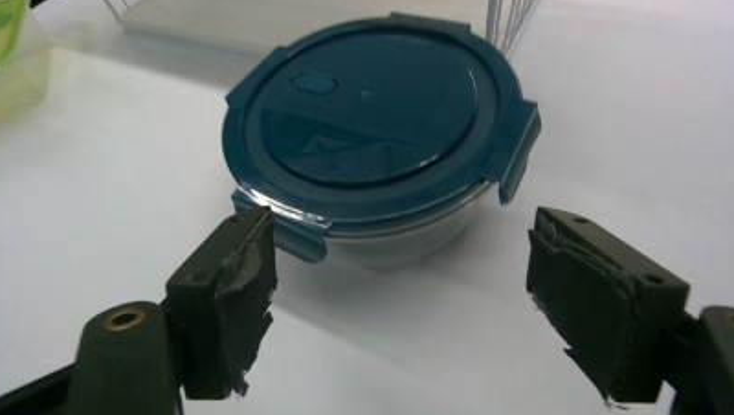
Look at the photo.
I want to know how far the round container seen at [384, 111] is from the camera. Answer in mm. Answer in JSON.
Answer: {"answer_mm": 196}
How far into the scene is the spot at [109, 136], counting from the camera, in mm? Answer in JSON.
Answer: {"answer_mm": 328}
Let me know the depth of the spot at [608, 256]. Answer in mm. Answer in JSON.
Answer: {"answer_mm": 75}
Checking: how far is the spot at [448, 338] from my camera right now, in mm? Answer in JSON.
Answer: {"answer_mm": 198}
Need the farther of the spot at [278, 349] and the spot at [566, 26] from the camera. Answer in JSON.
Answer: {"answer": "spot at [566, 26]"}
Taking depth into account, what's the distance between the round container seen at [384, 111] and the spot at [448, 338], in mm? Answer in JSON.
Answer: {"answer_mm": 117}
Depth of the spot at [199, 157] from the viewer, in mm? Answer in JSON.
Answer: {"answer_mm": 299}
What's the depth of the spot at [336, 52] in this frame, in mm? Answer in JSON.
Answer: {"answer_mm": 226}
